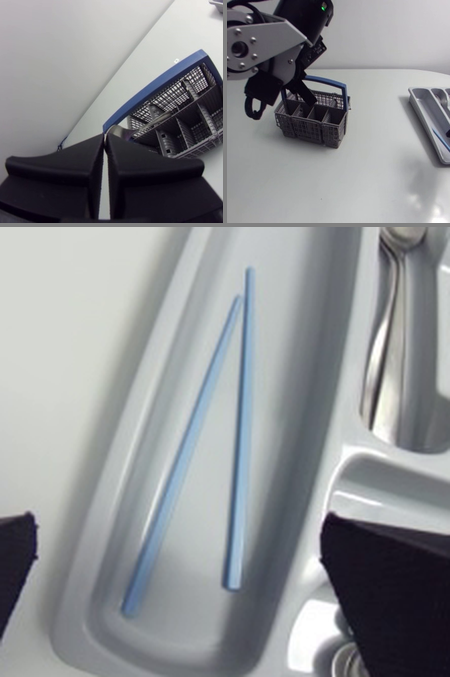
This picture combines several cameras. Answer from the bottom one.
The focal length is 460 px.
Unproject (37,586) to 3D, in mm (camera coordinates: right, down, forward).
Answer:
(-87, 66, 200)

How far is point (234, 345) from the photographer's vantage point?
0.797 feet

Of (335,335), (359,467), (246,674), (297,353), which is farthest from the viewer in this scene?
(297,353)

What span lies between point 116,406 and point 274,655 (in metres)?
0.141

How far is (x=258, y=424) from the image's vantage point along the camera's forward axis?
23.3cm

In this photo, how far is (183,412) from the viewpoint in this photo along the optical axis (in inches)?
8.98

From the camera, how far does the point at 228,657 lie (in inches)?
7.57

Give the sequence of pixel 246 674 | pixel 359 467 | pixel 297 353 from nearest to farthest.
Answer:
pixel 246 674 → pixel 359 467 → pixel 297 353

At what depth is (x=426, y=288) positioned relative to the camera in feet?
0.852

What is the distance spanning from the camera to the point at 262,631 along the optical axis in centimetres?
18.3

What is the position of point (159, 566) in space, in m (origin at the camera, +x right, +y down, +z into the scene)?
(-0.030, 0.054, 0.208)

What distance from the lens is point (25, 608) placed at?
7.72 inches

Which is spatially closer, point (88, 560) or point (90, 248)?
point (88, 560)

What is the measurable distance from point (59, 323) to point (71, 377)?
0.116 ft

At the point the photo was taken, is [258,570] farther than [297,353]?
No

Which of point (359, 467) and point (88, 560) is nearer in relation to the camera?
point (88, 560)

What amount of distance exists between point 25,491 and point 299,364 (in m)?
0.157

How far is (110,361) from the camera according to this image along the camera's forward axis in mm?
234

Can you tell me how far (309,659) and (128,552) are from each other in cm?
10.0

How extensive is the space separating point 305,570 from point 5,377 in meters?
0.178

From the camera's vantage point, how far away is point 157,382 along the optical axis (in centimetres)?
18.6

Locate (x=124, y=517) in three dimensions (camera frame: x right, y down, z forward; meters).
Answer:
(-0.042, 0.028, 0.190)

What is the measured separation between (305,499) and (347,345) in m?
0.070
